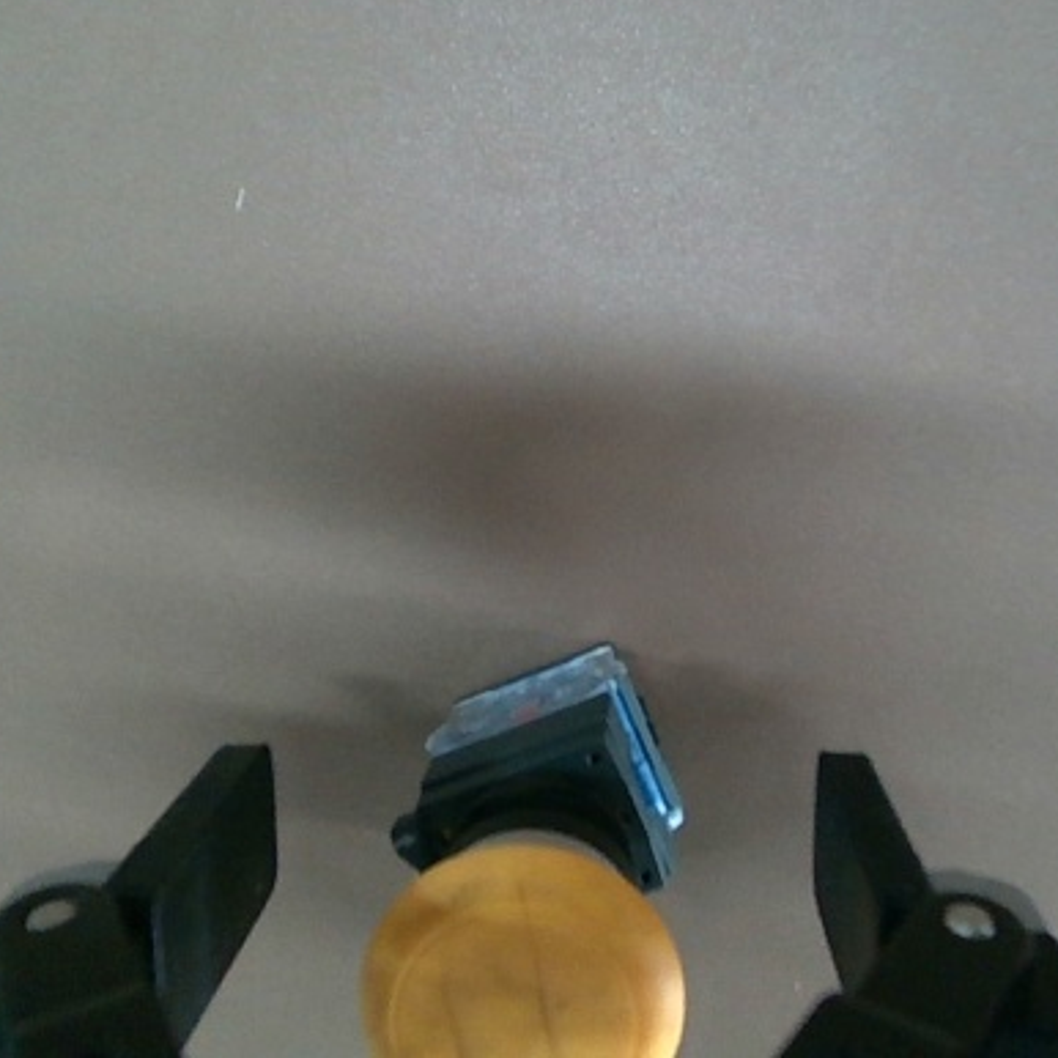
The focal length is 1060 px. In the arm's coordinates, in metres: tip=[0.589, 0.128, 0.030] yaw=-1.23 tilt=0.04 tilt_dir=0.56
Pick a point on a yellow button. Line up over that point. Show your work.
Yellow button: at (527, 949)
Going straight down, the gripper lands at: (553, 790)
Gap right in the image ≈ 0.001 m
Gap up in the image ≈ 0.003 m
Image right, in the arm's axes = (cos(yaw), sin(yaw)) = (cos(-1.23), sin(-1.23)) = (0.334, -0.942)
Image up, in the arm's axes = (-sin(yaw), cos(yaw)) = (0.942, 0.334)
Move = gap right * image right + gap up * image up = 0.001 * (0.334, -0.942) + 0.003 * (0.942, 0.334) = (0.003, 0.000) m
Target = tip + move = (0.589, 0.128) + (0.003, 0.000) = (0.592, 0.128) m
Length of the move = sqrt(0.003^2 + 0.000^2) = 0.003 m
Lined up to begin with (within 0.02 m)? 0.003 < 0.02, so yes
